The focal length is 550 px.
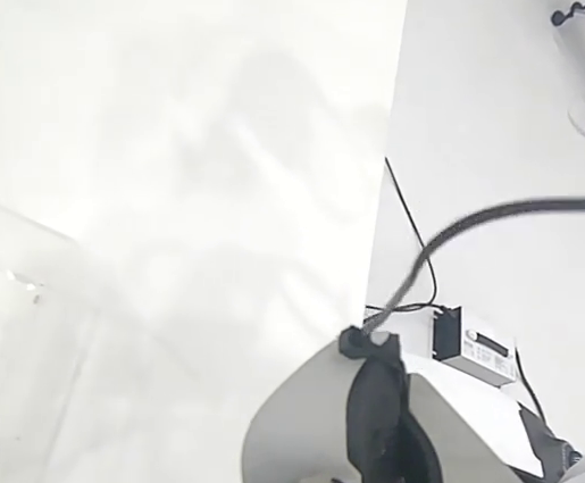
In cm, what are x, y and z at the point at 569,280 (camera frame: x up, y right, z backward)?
(-12.2, 105.8, -198.1)

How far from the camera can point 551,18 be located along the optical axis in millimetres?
2593

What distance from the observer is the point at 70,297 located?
0.249 metres

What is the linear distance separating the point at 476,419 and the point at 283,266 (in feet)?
1.971

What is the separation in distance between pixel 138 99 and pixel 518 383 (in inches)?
61.54

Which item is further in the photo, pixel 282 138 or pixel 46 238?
pixel 282 138

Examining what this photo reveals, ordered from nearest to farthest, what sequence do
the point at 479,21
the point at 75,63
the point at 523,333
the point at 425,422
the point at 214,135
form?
the point at 425,422, the point at 75,63, the point at 214,135, the point at 523,333, the point at 479,21

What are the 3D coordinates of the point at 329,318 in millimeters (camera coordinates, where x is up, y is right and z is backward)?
(-45, 22, -332)

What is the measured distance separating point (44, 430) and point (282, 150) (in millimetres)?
211

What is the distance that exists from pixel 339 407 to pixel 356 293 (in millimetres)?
254

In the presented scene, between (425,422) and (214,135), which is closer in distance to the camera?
(425,422)

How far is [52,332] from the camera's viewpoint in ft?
0.783

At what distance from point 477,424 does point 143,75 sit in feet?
2.257

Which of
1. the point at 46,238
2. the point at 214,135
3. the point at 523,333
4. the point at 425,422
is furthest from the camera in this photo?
the point at 523,333

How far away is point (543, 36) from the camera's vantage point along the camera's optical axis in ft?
8.163

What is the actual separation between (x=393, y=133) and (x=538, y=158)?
83.9cm

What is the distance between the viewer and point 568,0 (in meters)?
2.793

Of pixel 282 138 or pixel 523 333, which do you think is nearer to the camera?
pixel 282 138

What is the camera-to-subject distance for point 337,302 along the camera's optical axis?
0.341 meters

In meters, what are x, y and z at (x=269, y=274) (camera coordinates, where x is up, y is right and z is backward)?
(-0.018, -0.013, -0.318)

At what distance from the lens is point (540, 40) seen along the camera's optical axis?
8.037ft

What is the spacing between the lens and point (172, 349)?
0.266 metres

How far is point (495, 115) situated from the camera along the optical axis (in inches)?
79.72
